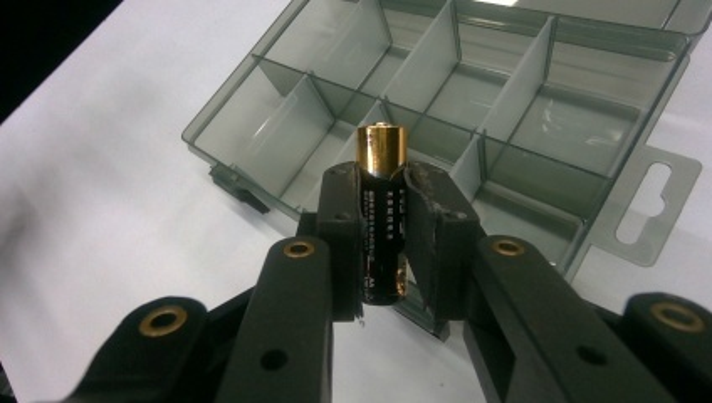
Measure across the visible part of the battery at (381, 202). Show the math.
Actual span ≈ 4.5 cm
Endpoints: (381, 123), (381, 304)
Span in the image = 304 - 123 = 181 px
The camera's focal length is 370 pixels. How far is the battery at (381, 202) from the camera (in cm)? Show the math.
Distance = focal length * actual span / span in the image = 370 * 4.5 / 181 = 9.2 cm
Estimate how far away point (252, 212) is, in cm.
21.7
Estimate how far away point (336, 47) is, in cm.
19.8
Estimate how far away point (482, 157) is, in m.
0.15
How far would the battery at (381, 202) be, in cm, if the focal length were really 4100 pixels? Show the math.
Distance = focal length * actual span / span in the image = 4100 * 4.5 / 181 = 101.9 cm
